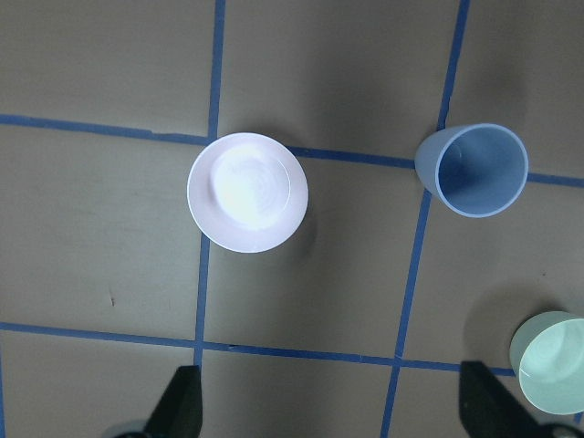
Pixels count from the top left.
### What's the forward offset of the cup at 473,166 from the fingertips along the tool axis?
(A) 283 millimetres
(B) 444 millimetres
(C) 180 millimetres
A

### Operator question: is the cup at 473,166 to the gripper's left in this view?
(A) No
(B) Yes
A

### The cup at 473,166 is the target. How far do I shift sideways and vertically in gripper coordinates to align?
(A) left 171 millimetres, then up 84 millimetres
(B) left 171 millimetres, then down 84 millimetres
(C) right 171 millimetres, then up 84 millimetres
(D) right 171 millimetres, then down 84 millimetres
C

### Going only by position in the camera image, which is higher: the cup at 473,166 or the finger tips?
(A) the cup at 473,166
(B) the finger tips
A

